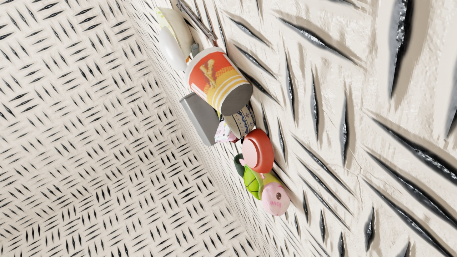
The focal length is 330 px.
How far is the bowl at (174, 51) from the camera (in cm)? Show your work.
Edge pixels: (161, 27), (184, 71)
Real size ≈ 15.2 cm
Size in the image = √((184 − 161)² + (71 − 27)²) = 50 px
Distance from the camera = focal length × real size / size in the image = 330 × 15.2 / 50 = 100.3 cm
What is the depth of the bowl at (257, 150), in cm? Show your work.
Edge pixels: (258, 128), (258, 172)
Real size ≈ 11.7 cm
Size in the image = 172 − 128 = 44 px
Distance from the camera = focal length × real size / size in the image = 330 × 11.7 / 44 = 87.7 cm
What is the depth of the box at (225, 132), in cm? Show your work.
Edge pixels: (224, 120), (224, 142)
Real size ≈ 7.0 cm
Size in the image = 142 − 120 = 22 px
Distance from the camera = focal length × real size / size in the image = 330 × 7.0 / 22 = 105.0 cm
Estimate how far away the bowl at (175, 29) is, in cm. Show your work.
Edge pixels: (156, 7), (190, 52)
Real size ≈ 18.2 cm
Size in the image = √((190 − 156)² + (52 − 7)²) = 56 px
Distance from the camera = focal length × real size / size in the image = 330 × 18.2 / 56 = 107.2 cm
